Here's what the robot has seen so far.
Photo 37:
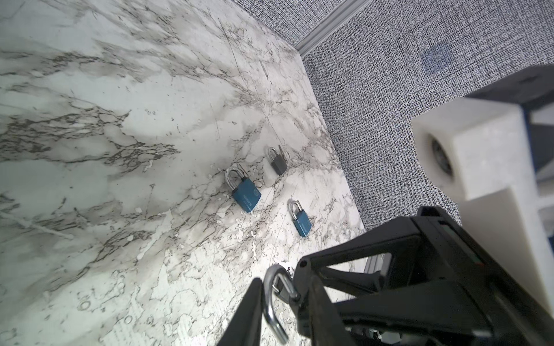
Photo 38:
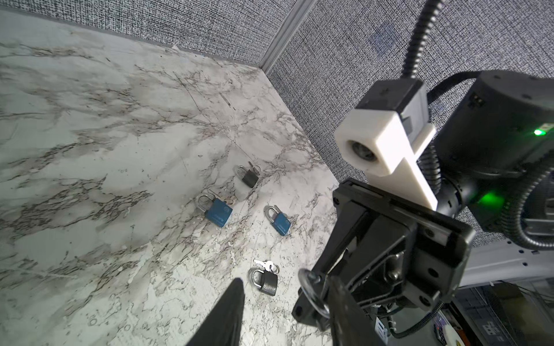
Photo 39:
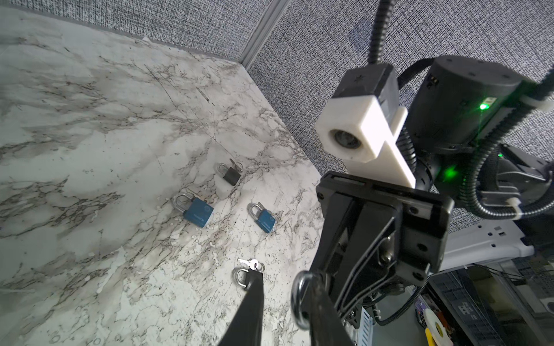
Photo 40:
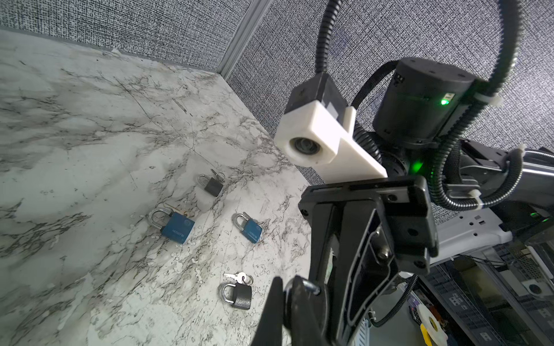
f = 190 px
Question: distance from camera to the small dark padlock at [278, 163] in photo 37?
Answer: 36.4 centimeters.

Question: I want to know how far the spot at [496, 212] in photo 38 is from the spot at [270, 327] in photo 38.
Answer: 31.8 centimeters.

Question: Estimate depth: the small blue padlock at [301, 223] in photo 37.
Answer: 35.9 centimeters.

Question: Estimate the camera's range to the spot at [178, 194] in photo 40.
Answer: 33.9 centimeters.

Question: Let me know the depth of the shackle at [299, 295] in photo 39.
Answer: 7.9 centimeters.

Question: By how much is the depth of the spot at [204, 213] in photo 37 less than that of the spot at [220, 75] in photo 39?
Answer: 36.6 centimeters.

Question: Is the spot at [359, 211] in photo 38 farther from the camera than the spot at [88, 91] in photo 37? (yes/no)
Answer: No.

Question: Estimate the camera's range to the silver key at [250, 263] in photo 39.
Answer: 34.3 centimeters.

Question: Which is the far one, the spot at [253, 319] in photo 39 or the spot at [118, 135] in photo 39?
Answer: The spot at [118, 135] in photo 39.

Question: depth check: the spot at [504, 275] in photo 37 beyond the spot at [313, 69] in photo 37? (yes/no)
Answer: No.

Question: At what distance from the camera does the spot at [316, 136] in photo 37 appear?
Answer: 58.7 centimeters.

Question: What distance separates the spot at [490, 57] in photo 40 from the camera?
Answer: 51.0 centimeters.

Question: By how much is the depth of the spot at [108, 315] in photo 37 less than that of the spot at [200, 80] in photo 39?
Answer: 36.7 centimeters.

